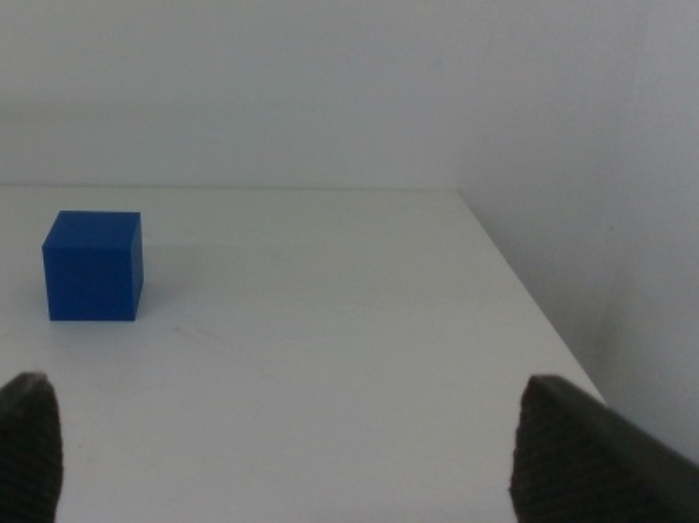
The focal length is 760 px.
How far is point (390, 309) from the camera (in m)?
0.492
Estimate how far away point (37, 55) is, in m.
0.616
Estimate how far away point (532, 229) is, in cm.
69.9
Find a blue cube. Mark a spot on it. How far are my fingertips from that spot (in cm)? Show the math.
Where the fingertips would meet: at (295, 422), depth ≈ 11.9 cm
Blue cube: at (94, 274), depth ≈ 45.0 cm
Forward = object depth - fingertip depth = 45.0 - 11.9 = 33.1 cm
Right of the fingertips ≈ -10.1 cm
Down from the fingertips ≈ 0.1 cm
Straight-line distance = √(forward² + right² + down²) = √(33.1² + (-10.1)² + 0.1²) = 34.6 cm
